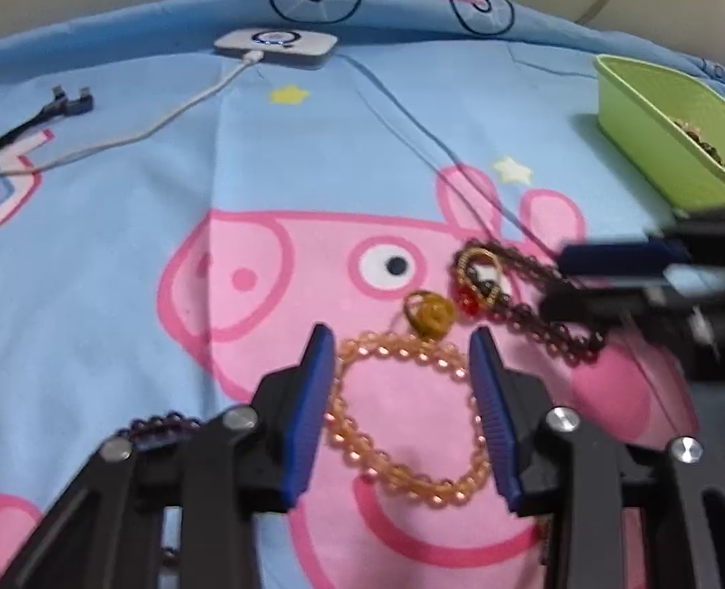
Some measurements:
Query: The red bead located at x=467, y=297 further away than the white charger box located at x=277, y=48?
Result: No.
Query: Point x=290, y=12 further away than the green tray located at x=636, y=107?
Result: Yes.
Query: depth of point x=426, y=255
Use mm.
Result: 191 mm.
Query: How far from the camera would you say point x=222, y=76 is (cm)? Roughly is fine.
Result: 27 cm.
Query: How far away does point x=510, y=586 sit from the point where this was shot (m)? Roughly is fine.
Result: 0.11 m.
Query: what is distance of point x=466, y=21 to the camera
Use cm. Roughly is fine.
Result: 32 cm.
